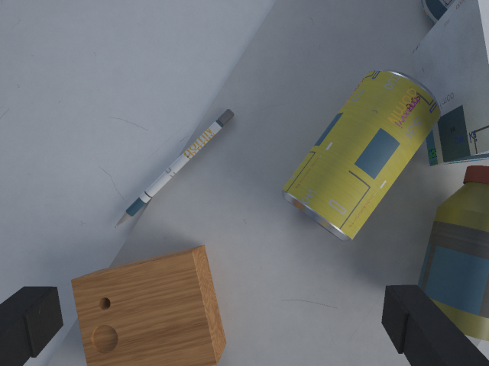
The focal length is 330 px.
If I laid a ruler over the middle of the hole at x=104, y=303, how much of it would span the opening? 9 millimetres
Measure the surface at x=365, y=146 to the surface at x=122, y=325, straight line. 225 millimetres
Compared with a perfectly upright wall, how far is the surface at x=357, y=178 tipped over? 80°
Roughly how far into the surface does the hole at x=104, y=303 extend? 10 millimetres
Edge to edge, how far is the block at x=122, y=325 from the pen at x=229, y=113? 33 millimetres
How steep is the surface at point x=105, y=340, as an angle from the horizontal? 0°
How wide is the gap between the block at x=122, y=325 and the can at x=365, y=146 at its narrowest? 81 millimetres
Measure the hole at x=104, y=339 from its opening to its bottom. 3 millimetres
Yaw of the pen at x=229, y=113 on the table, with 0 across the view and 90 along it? 45°
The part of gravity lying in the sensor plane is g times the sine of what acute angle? 8°
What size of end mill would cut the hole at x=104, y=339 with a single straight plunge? 21 millimetres
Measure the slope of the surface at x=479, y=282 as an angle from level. 9°
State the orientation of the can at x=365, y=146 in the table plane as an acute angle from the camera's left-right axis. 53°
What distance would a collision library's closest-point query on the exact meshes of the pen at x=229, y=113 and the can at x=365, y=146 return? 78 millimetres
